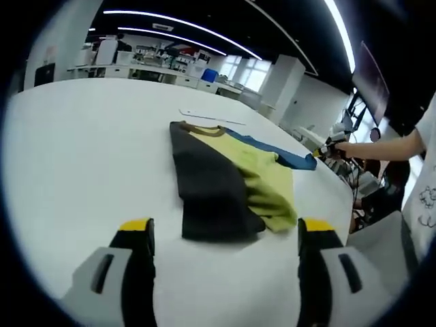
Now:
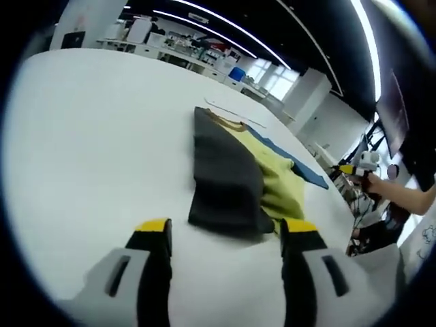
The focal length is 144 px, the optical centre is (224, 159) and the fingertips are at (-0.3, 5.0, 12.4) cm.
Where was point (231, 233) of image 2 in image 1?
[224, 239]
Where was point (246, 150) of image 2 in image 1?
[223, 157]
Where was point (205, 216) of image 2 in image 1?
[197, 229]
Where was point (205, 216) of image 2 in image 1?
[196, 229]
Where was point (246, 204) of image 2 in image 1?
[232, 210]
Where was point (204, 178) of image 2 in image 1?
[189, 193]
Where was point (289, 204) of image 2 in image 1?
[277, 200]
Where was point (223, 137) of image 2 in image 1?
[200, 148]
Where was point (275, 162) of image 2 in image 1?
[258, 159]
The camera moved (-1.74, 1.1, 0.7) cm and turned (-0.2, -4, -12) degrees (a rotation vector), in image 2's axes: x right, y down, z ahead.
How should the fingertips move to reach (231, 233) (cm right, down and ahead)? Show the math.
In image 1: (224, 239)
Lens distortion: too large to triangulate
Estimated depth ≈ 15.1 cm
Right of the camera ≈ 0.9 cm
Down from the camera ≈ 8.5 cm
Offset = (right, down, depth) − fingertips = (0.9, 8.5, 15.1) − (-0.3, 5.0, 12.4) = (1.2, 3.5, 2.7) cm
Between the fingers? no
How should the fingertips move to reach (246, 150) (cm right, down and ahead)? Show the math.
In image 1: (223, 157)
Lens distortion: small
With the camera's turn undone = (223, 157) rotated by (0.2, 4, 12) degrees = (233, 157)
Parallax in x = 233 − 246 = -13 px
Pixels from centre = 233 − 224 = 9 px
Depth = (focal length × move right − pixels from centre × move ahead) ÷ parallax = (144 × (-1.74) − 9 × 0.7) ÷ (-13) = (-250.56 − 6.3) ÷ (-13) = -256.86 ÷ (-13) = 19.8 cm
Right of the camera = (x − centre x) × depth ÷ focal length = (246 − 224) × 19.8 ÷ 144 = 3.0 cm
Down from the camera = (y − centre y) × depth ÷ focal length = (150 − 159) × 19.8 ÷ 144 = -1.2 cm
Offset = (right, down, depth) − fingertips = (3.0, -1.2, 19.8) − (-0.3, 5.0, 12.4) = (3.3, -6.2, 7.4) cm
Between the fingers? no
